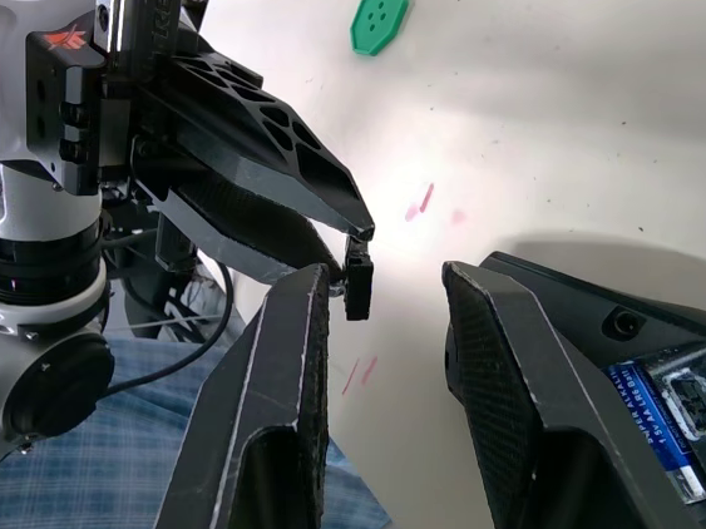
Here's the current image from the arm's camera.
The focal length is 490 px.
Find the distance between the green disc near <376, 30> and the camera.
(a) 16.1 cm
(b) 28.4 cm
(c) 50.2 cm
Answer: (b)
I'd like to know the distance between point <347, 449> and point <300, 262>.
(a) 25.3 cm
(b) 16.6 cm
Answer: (b)
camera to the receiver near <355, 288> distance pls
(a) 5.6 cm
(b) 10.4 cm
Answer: (b)
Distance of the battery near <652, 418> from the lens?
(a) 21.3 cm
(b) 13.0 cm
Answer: (b)
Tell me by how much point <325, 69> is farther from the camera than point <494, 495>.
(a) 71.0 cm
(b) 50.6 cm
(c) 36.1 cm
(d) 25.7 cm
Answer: (d)
